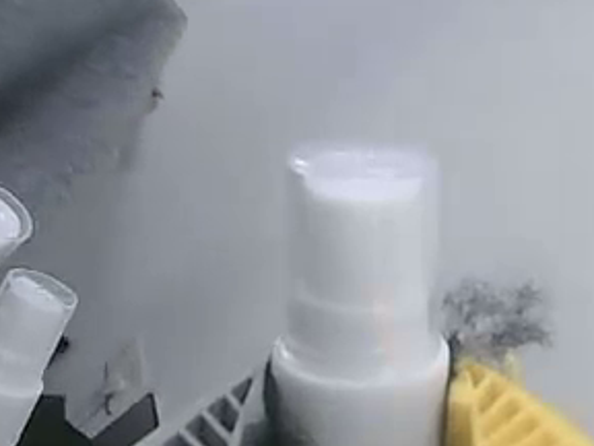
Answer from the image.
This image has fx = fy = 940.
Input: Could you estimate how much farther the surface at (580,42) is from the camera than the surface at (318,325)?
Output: about 95.0 cm
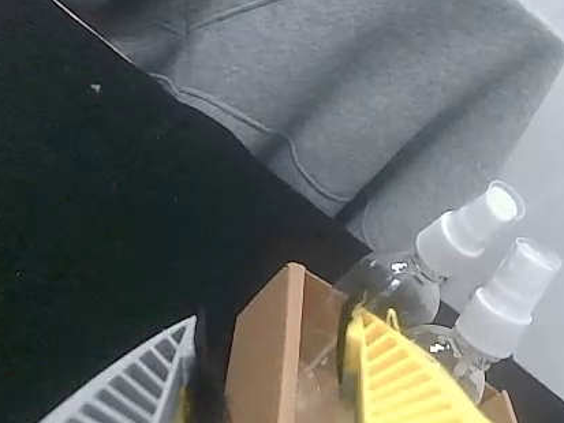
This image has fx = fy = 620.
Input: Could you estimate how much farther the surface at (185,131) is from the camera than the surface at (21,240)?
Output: about 15.0 cm
